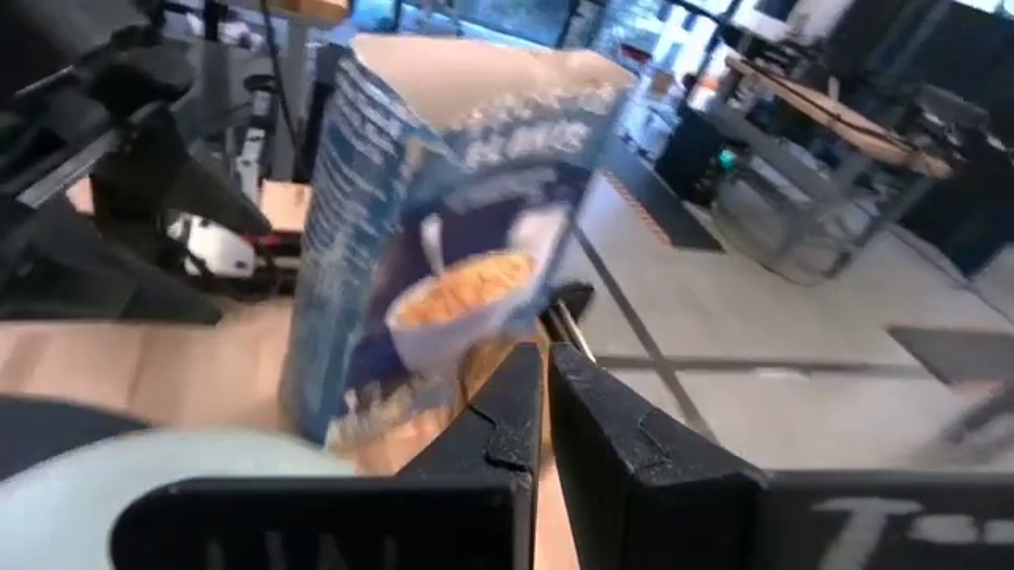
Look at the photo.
How wide does the blue cereal box measure? No need to be exact. Tell me briefly.
Answer: The blue cereal box is approximately 15 cm in width.
Tell me how far into the scene the blue cereal box sits, measured from the camera. No need to be exact. Tell me briefly.
Answer: The distance from the camera to the blue cereal box is 24 cm.
